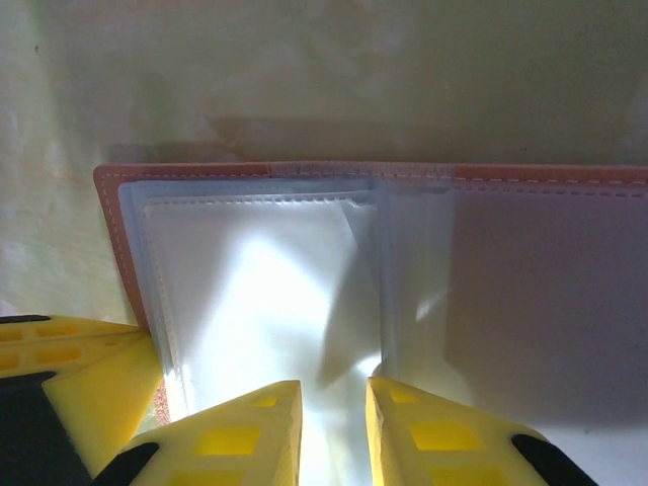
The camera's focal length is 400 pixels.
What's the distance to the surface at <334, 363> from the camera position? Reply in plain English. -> Around 10.6 cm.
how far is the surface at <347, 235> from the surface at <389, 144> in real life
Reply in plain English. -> About 2.2 cm apart.
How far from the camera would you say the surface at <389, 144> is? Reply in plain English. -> Estimated at 8.5 cm.
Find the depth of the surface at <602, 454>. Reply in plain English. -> It's about 8.6 cm away.
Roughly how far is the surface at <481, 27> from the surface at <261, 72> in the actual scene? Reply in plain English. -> ~4.8 cm
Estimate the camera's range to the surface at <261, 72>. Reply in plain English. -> Estimated at 9.2 cm.
